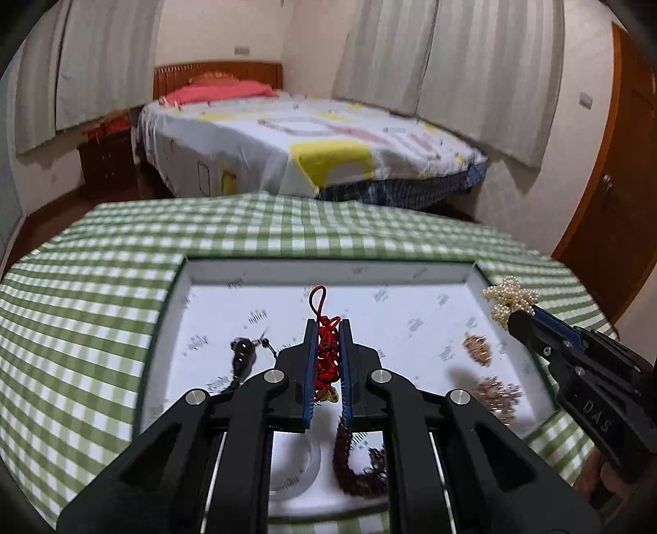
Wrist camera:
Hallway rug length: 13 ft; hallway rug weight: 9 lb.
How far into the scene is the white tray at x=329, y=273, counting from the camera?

25.3 centimetres

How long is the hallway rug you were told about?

The hallway rug is 13 ft long.

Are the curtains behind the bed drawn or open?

The curtains are drawn.

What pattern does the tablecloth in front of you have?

It has a green and white checked pattern.

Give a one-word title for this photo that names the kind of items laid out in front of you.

Jewelry

